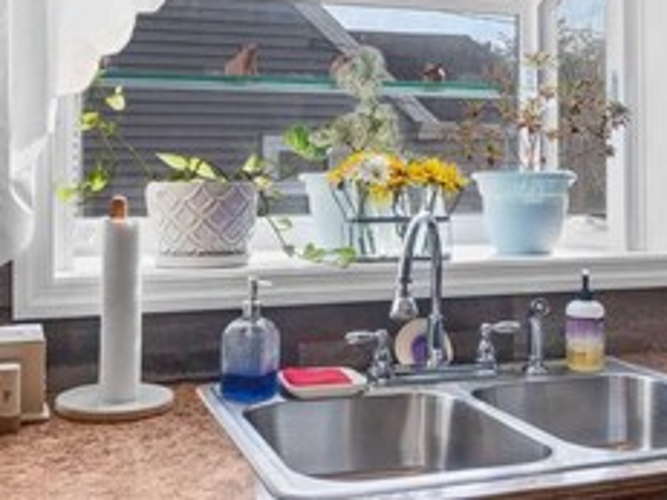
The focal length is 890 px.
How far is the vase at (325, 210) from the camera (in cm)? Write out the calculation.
Edges: (320, 171), (330, 250)
True size ≈ 16.9 cm
Apparent size = √((330 − 320)² + (250 − 171)²) = 80 px
Depth = focal length × true size ÷ apparent size = 890 × 16.9 ÷ 80 = 188.0 cm
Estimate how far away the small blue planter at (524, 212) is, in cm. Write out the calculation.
Edges: (473, 179), (575, 179)
True size ≈ 22.6 cm
Apparent size = 575 − 473 = 102 px
Depth = focal length × true size ÷ apparent size = 890 × 22.6 ÷ 102 = 197.2 cm
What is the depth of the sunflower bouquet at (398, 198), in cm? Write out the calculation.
Edges: (325, 181), (468, 181)
True size ≈ 29.6 cm
Apparent size = 468 − 325 = 143 px
Depth = focal length × true size ÷ apparent size = 890 × 29.6 ÷ 143 = 184.2 cm
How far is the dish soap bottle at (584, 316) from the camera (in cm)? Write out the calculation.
Edges: (585, 272), (584, 372)
True size ≈ 20.0 cm
Apparent size = √((585 − 584)² + (372 − 272)²) = 100 px
Depth = focal length × true size ÷ apparent size = 890 × 20.0 ÷ 100 = 178.0 cm
